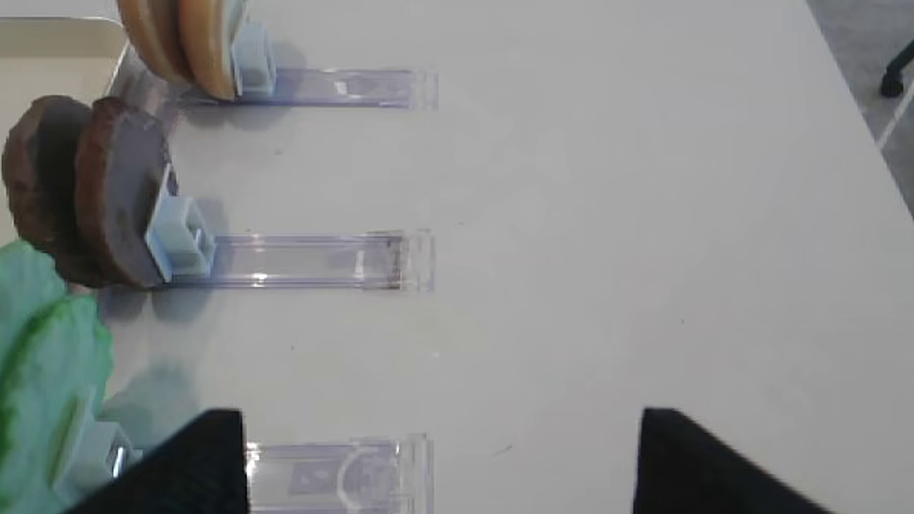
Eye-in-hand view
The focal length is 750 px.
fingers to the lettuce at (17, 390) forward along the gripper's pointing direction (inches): 4.5
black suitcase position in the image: Not in this picture.
